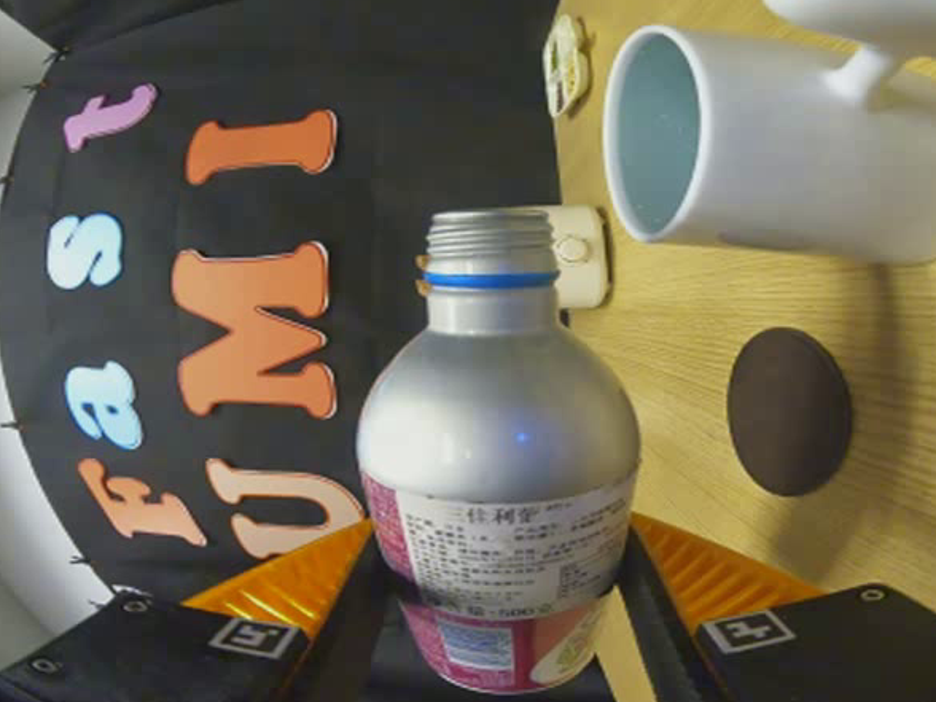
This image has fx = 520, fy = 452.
Query: The bottle at x=499, y=444 width (centimetres)? Just the number.
Result: 6.1
